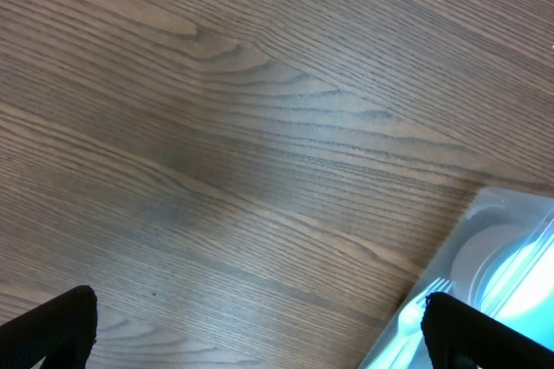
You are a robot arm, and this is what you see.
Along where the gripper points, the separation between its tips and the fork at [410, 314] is 175 mm.
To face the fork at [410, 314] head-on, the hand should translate 151 mm right and 194 mm down.
